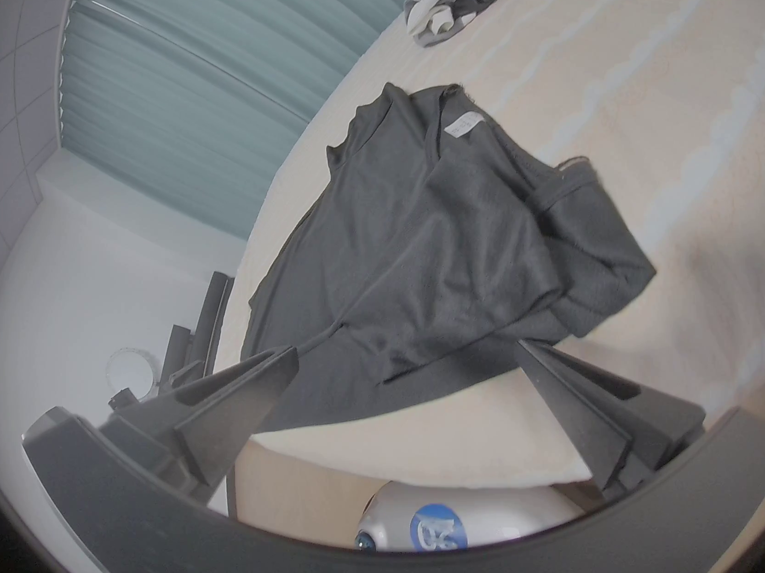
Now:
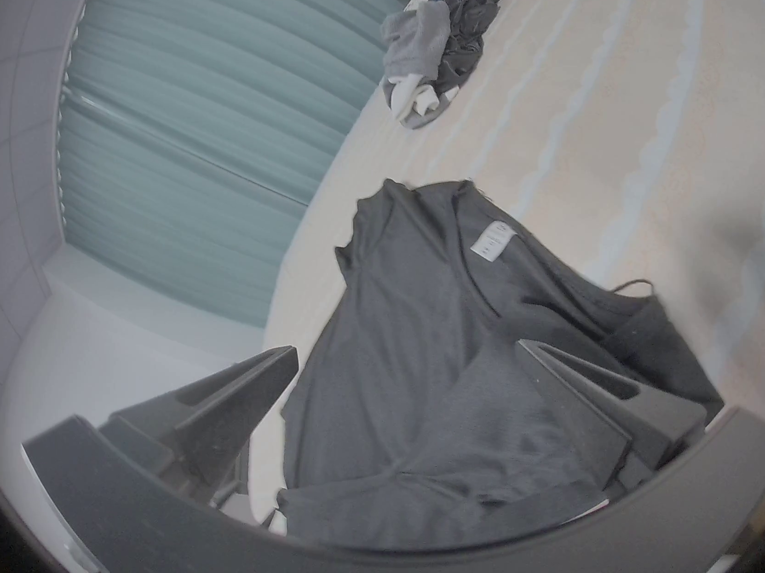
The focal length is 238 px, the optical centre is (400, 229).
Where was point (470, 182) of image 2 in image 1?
[460, 87]
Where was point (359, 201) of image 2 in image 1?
[359, 108]
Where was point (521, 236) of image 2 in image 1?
[490, 124]
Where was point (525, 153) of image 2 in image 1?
[513, 66]
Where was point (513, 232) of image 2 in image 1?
[483, 119]
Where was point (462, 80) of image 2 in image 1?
[480, 8]
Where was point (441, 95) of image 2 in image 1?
[457, 18]
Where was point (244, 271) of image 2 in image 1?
[237, 181]
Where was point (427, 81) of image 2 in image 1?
[446, 2]
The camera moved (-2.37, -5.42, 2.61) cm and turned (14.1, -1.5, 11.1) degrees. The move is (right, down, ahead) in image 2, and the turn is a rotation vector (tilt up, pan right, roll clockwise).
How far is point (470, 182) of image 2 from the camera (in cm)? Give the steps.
Match in image 1: (460, 87)
Lens distortion: too large to triangulate
Depth ≈ 22.4 cm
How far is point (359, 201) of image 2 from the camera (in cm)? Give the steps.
Match in image 1: (359, 108)
Lens distortion: too large to triangulate
Depth ≈ 45.8 cm
